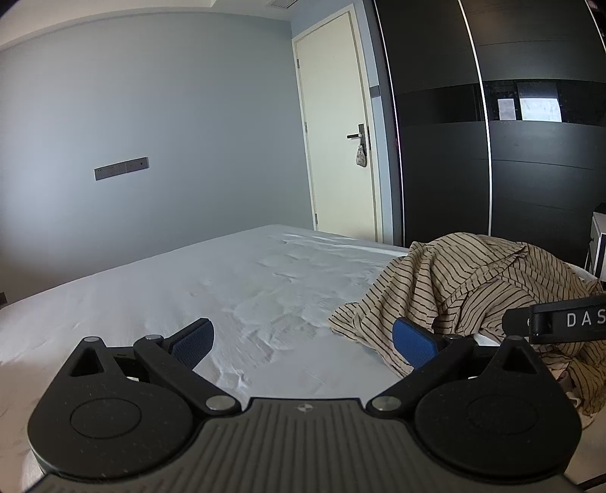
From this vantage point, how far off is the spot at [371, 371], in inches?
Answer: around 16 inches
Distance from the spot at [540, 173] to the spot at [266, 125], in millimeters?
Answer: around 2163 millimeters
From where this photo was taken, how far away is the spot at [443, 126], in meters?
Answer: around 1.54 meters
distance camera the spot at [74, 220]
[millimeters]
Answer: around 1477 millimeters
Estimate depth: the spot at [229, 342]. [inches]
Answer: around 21 inches
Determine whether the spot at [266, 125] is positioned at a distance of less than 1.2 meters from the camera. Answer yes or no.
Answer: no
